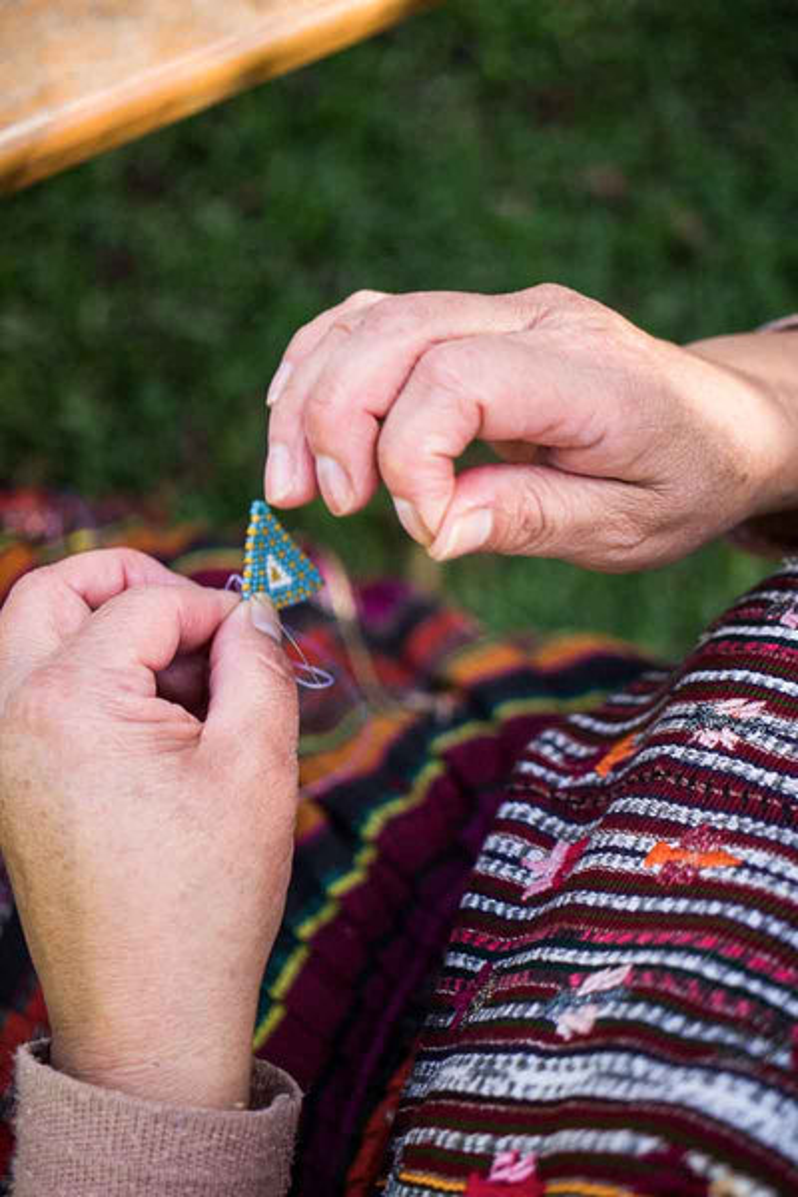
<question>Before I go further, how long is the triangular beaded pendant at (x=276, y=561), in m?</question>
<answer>Roughly 0.026 m at its longest.</answer>
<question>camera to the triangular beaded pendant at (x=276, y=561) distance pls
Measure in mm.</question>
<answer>Looks like 453 mm.</answer>
